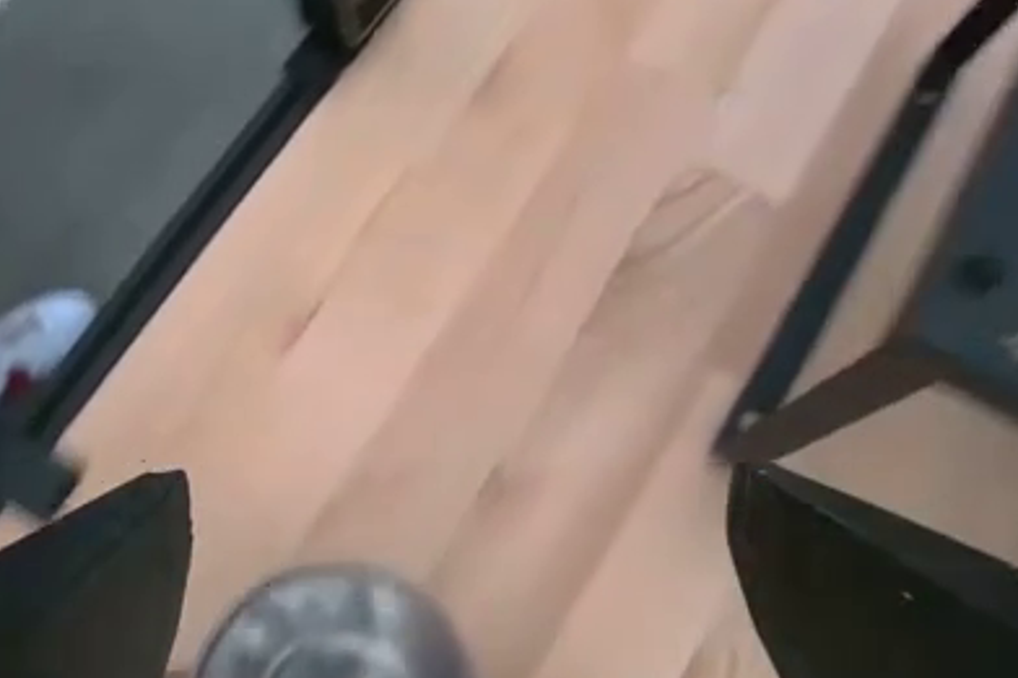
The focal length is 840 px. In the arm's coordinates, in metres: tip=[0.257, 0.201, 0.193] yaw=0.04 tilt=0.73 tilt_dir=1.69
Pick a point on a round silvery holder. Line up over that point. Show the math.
Round silvery holder: pixel (351, 674)
Going straight down, the gripper lands at: (456, 615)
Gap right in the image ≈ -0.026 m
Gap up in the image ≈ -0.020 m
Image right, in the arm's axes = (cos(yaw), sin(yaw)) = (cos(0.04), sin(0.04)) = (0.999, 0.040)
Image up, in the arm's axes = (-sin(yaw), cos(yaw)) = (-0.040, 0.999)
Move = gap right × image right + gap up × image up = -0.026 × (0.999, 0.040) + (-0.020) × (-0.040, 0.999) = (-0.025, -0.021) m
New position = tip + move = (0.257, 0.201) + (-0.025, -0.021) = (0.232, 0.180) m
Distance to move = √((-0.025)² + (-0.021)²) = 0.033 m
Lined up before moving (within 0.02 m)? 0.033 ≥ 0.02, so no
